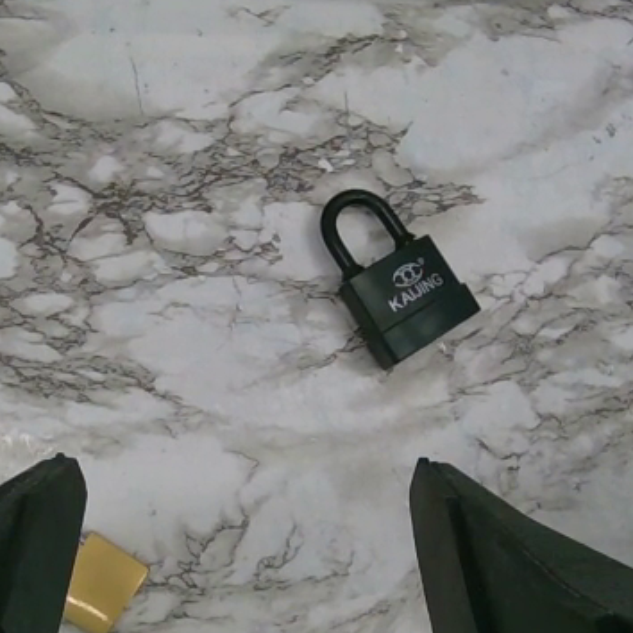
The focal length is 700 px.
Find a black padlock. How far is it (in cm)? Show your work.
Position in the image: (408, 299)
Edges: (342, 194), (432, 340)
Apparent size = sqrt((432 - 342)^2 + (340 - 194)^2) = 172 px
Real size ≈ 8.7 cm
Distance = focal length * real size / apparent size = 700 * 8.7 / 172 = 35.4 cm
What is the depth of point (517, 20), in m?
0.411
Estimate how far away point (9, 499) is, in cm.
11.5
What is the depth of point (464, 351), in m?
0.372
